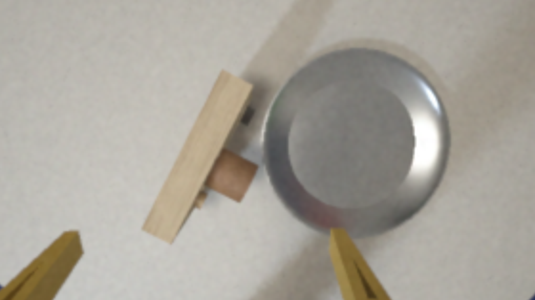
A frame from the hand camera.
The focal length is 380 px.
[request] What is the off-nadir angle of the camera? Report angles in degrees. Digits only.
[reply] 5
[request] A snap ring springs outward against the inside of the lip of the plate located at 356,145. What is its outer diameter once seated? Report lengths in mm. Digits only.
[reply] 267
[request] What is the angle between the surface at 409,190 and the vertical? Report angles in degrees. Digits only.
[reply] 68
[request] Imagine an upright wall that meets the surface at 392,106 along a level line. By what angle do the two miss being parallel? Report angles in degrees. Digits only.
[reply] 89
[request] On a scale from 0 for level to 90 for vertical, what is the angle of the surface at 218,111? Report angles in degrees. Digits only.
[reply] 0
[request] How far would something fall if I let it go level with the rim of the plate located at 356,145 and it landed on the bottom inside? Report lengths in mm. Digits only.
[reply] 20
